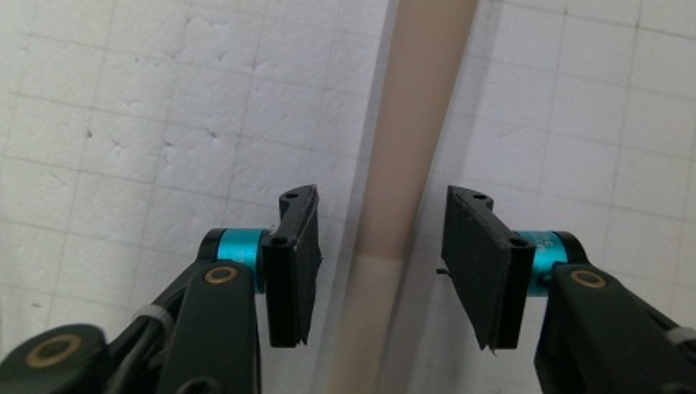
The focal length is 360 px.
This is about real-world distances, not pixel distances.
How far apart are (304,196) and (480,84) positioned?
0.226ft

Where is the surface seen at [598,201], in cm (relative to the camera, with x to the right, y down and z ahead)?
(8.0, 0.2, 11.1)

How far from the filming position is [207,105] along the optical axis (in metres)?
0.112

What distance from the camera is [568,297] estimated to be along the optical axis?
61mm

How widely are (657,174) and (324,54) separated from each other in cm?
11.3

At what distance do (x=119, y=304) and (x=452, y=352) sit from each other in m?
0.102

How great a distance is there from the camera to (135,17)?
0.373 ft

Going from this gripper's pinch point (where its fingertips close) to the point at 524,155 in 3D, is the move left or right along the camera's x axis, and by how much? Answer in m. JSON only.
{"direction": "right", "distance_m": 0.046}

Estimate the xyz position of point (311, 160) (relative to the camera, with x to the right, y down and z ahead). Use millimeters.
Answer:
(-11, -11, 111)

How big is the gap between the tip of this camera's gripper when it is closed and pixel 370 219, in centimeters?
1.1

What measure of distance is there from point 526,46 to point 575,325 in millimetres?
93

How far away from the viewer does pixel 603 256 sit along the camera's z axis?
0.362 feet

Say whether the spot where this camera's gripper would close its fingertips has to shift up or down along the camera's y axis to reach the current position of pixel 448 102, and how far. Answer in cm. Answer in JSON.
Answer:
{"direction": "up", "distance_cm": 3.6}

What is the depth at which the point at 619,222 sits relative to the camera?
0.111 metres

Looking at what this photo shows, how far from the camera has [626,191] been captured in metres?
0.112

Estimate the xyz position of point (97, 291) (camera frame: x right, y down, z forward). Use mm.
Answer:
(-76, 29, 107)

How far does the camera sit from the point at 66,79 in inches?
4.40

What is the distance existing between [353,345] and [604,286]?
61 mm

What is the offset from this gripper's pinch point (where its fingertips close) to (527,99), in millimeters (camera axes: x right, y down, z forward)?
(47, -38, 1)

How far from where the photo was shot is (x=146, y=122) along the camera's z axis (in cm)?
11.1

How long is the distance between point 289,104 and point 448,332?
0.086 metres

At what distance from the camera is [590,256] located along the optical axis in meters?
0.110
